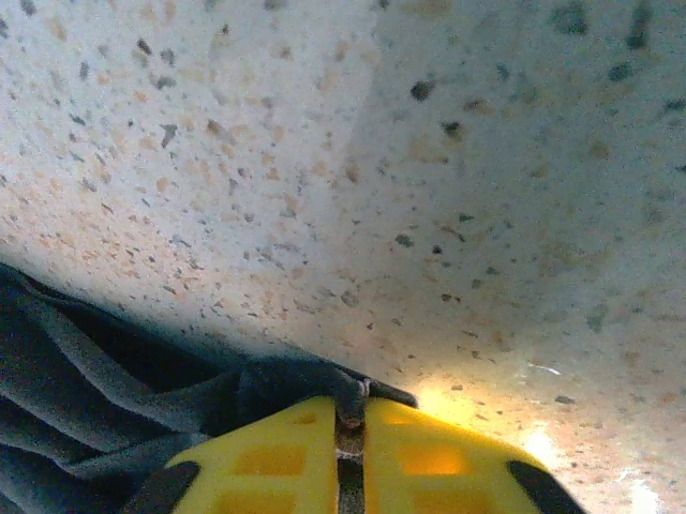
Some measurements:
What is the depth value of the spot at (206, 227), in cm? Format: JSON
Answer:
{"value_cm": 7.3}
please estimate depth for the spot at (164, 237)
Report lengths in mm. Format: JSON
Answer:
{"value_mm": 80}
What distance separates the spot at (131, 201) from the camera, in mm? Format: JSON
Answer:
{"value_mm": 76}
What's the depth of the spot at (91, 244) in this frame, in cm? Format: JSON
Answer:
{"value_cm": 9.2}
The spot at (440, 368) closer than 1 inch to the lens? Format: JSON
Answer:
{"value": false}
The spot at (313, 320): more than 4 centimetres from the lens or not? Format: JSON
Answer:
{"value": true}
